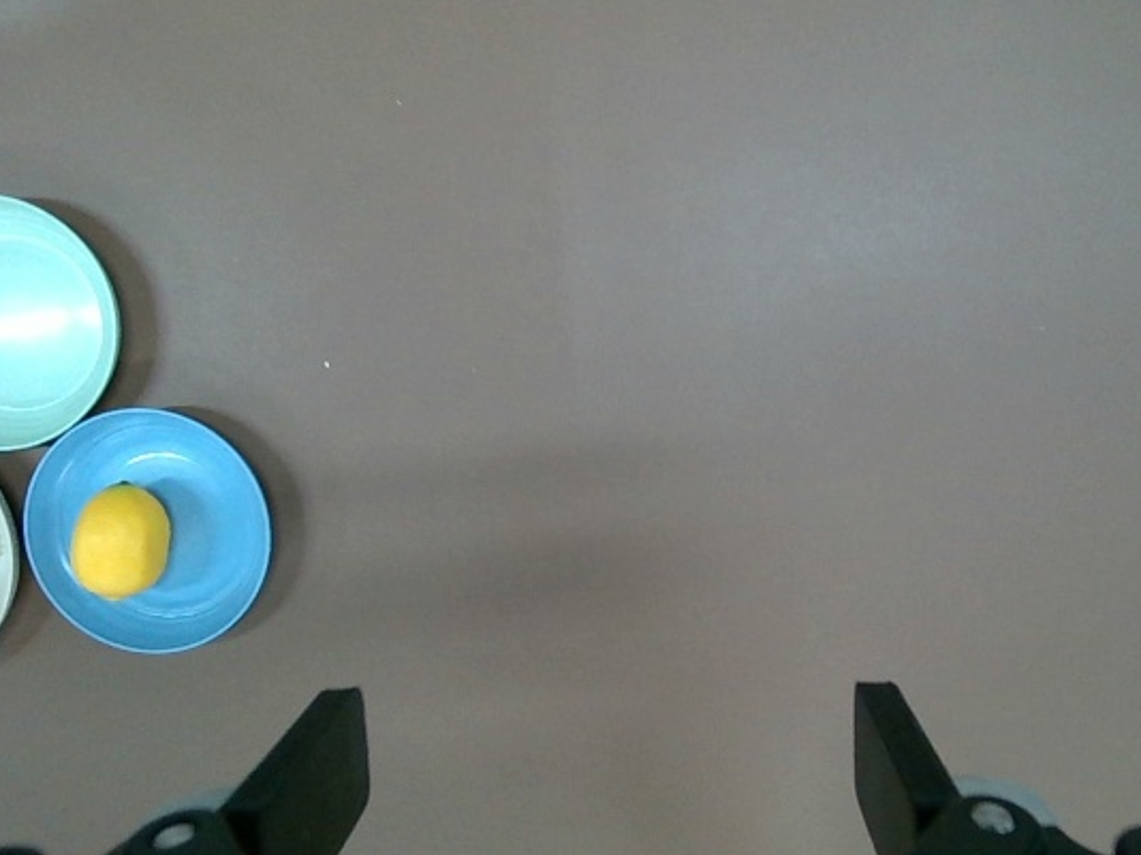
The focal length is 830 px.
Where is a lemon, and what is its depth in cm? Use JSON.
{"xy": [120, 539], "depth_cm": 61.0}
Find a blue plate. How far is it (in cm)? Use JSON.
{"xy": [159, 449], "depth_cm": 65.4}
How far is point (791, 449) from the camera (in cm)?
64.8
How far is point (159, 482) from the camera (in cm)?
65.8
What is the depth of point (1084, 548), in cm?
65.0
